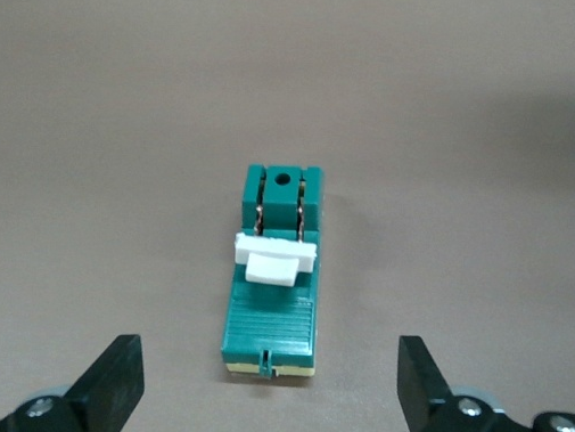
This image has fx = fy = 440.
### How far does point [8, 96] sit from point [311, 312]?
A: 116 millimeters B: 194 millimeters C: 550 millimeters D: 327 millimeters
D

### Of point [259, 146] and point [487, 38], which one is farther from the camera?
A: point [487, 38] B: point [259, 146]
A

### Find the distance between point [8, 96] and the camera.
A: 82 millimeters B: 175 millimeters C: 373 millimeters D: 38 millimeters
C

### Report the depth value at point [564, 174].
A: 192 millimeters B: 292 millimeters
B

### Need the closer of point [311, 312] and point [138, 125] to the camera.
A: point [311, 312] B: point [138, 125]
A

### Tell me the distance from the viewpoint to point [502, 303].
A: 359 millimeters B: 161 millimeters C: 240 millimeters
C

